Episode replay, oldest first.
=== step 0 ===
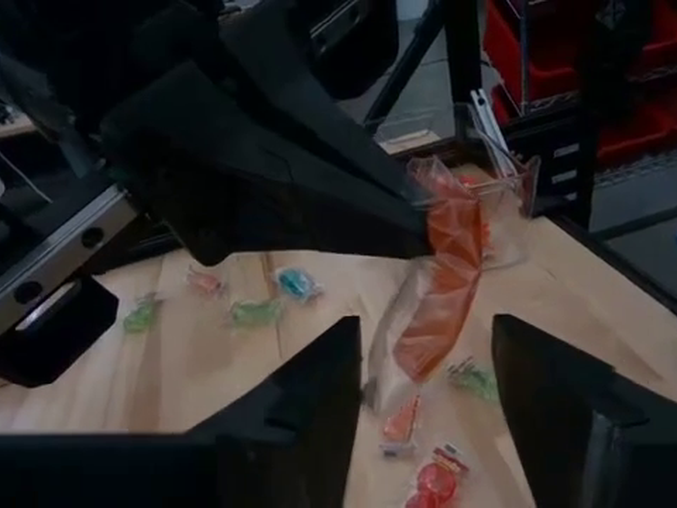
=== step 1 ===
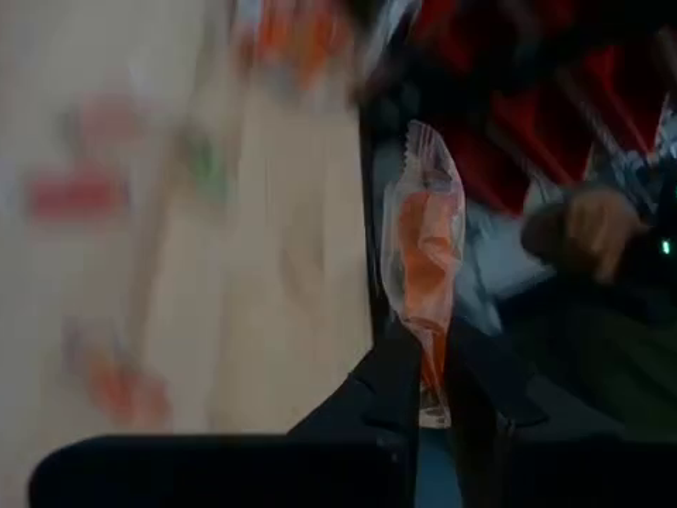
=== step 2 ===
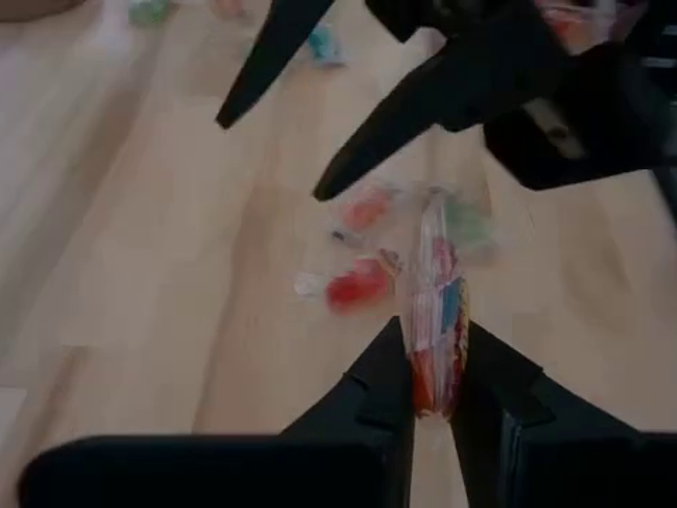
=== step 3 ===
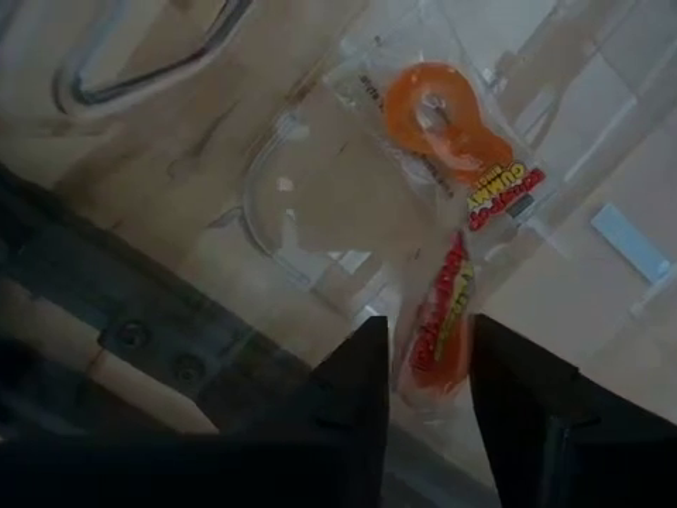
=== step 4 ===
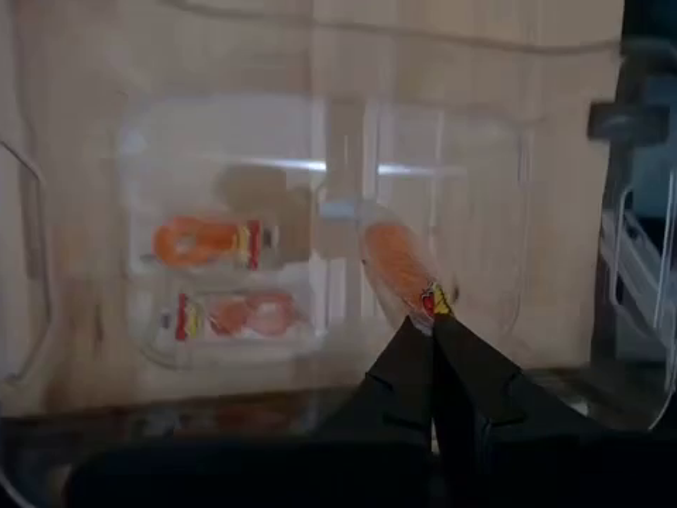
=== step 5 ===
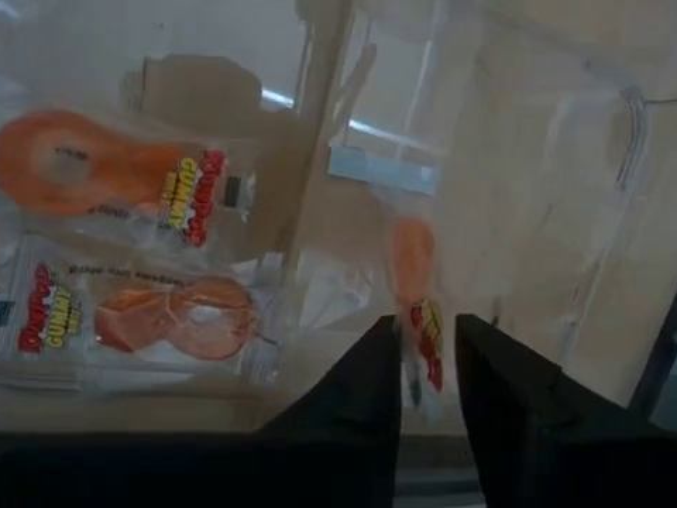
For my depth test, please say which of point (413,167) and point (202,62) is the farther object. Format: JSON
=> {"estimate": "point (413,167)"}
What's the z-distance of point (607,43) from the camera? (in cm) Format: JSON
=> {"estimate_cm": 16.4}
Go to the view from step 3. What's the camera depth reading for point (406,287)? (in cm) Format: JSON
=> {"estimate_cm": 15.9}
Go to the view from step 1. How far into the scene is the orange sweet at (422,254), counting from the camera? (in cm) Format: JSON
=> {"estimate_cm": 10.6}
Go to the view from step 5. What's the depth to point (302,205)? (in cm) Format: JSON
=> {"estimate_cm": 15.1}
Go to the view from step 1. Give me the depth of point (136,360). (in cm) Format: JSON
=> {"estimate_cm": 26.4}
